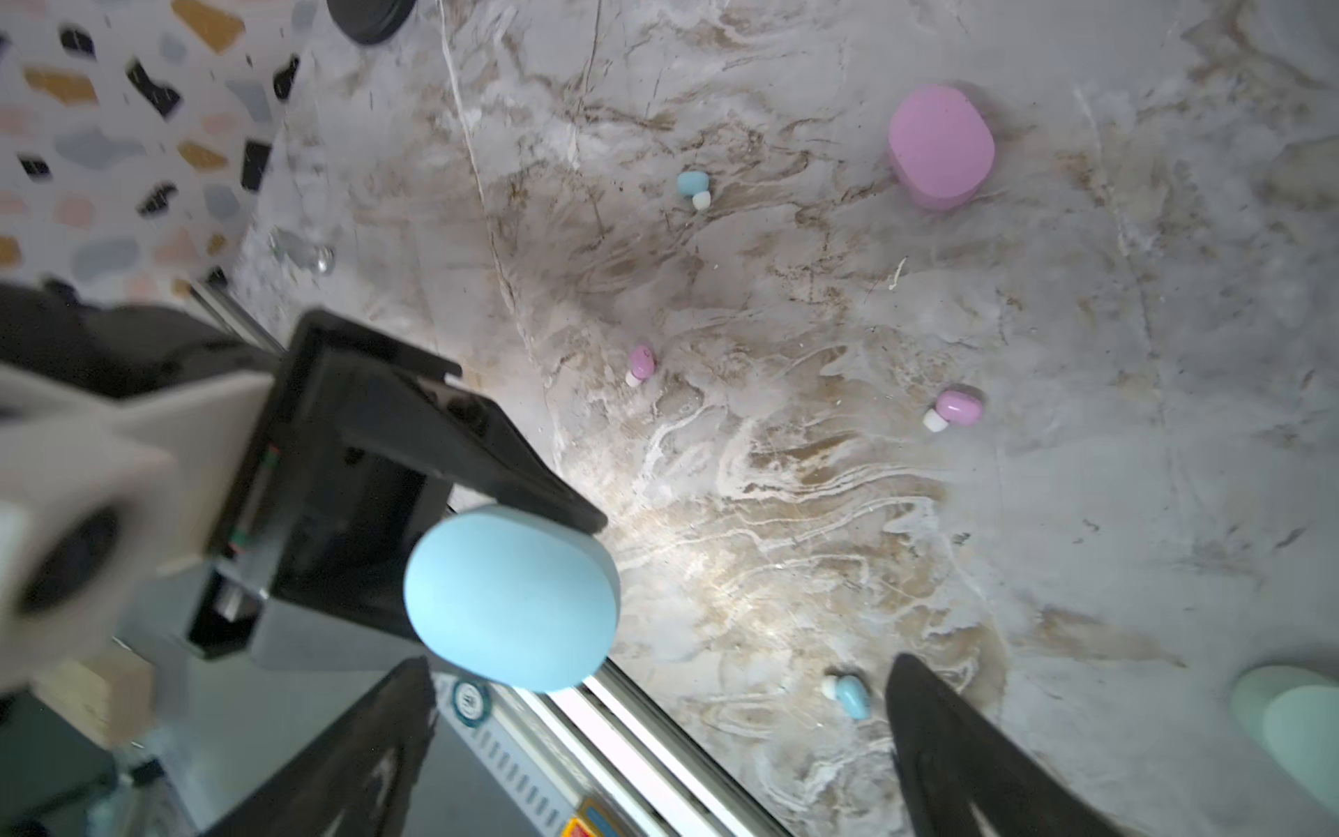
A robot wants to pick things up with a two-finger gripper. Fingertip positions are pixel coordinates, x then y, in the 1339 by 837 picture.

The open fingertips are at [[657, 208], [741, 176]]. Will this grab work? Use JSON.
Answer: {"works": true}

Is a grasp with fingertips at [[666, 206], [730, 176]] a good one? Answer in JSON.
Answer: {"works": true}

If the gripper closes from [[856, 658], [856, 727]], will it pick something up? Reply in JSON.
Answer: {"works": true}

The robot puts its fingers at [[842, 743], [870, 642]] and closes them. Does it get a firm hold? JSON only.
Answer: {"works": true}

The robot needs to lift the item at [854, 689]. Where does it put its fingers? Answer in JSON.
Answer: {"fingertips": [[836, 741], [856, 637]]}

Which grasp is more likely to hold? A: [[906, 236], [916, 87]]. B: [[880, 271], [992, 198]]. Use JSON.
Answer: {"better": "A", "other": "slips"}

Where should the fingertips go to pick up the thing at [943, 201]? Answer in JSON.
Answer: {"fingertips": [[880, 199], [991, 121]]}

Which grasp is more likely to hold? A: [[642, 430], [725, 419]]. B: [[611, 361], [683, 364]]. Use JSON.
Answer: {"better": "B", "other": "misses"}

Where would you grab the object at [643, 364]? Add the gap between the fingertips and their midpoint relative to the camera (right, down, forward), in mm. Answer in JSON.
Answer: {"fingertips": [[623, 365], [669, 364]], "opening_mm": 36, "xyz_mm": [-10, -33, 332]}

